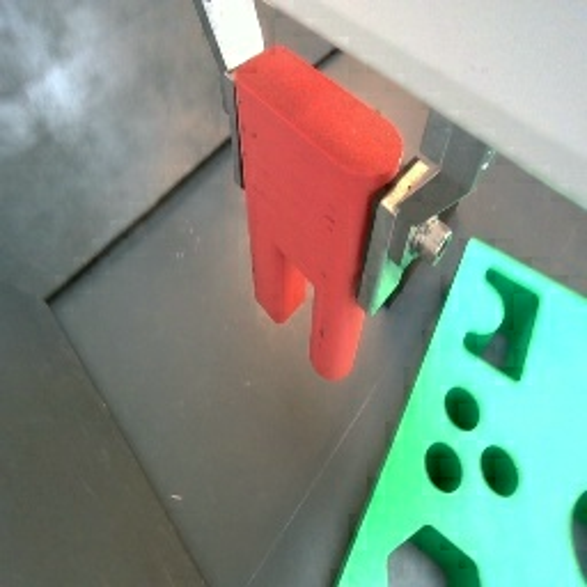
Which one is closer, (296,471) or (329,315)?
(329,315)

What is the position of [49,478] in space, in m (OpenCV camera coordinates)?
(-0.141, 0.081, 0.212)

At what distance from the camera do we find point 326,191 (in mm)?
118

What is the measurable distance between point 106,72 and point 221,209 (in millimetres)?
144

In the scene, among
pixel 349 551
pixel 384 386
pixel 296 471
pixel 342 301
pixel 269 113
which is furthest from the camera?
pixel 384 386

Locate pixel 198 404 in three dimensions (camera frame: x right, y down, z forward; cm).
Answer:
(-6.9, 6.4, 28.1)

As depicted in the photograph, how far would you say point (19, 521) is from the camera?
0.616ft

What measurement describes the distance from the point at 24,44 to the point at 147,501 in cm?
30.9

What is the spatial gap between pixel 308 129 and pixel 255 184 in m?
0.04

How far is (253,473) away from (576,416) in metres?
0.21

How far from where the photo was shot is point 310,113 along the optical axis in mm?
120

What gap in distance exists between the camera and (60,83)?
321 mm

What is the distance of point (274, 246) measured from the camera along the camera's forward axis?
16.6cm

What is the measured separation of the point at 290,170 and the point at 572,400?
8.48 inches

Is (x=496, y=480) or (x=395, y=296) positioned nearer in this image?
(x=496, y=480)

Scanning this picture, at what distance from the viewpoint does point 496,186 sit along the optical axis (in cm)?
36.8

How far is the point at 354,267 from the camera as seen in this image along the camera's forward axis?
133 mm

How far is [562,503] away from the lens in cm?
19.7

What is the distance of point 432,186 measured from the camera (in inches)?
3.91

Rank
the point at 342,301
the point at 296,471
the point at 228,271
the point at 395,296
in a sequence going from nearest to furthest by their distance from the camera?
the point at 342,301 < the point at 296,471 < the point at 395,296 < the point at 228,271

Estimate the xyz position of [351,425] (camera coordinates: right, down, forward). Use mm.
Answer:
(49, 73, 270)

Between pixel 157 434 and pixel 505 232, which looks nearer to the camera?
pixel 157 434
